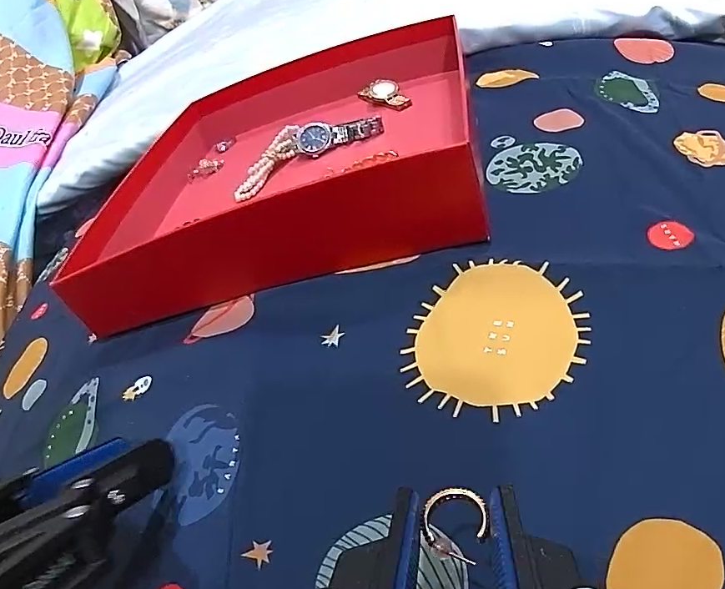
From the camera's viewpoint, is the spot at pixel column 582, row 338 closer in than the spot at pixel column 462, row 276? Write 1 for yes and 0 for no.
1
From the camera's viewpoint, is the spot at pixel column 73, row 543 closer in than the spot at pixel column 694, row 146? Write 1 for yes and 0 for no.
1
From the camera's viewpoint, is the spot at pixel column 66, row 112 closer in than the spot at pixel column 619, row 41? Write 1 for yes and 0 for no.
0
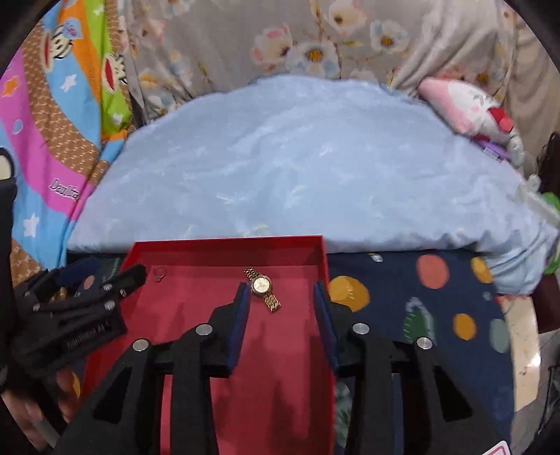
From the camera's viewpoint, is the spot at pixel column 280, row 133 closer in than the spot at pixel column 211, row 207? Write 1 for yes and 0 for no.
0
